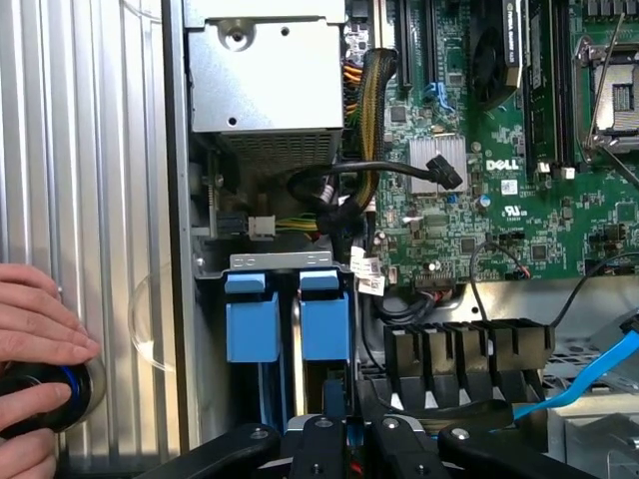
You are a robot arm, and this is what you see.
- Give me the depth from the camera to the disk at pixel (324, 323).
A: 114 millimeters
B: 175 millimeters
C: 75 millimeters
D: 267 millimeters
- B
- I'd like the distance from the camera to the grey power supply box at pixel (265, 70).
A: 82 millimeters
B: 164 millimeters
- B
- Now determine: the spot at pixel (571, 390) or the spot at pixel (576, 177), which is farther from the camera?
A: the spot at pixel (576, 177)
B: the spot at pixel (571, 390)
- A
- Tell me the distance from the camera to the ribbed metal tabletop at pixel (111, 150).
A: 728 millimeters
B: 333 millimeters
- B
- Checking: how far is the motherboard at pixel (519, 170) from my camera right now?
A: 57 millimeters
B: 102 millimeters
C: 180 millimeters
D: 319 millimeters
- D
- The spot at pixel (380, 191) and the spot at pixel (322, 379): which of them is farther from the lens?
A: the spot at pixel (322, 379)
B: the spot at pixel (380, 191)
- B
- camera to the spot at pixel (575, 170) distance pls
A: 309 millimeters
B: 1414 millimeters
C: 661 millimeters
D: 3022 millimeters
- A
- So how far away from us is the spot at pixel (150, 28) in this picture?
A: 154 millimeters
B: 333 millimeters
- B
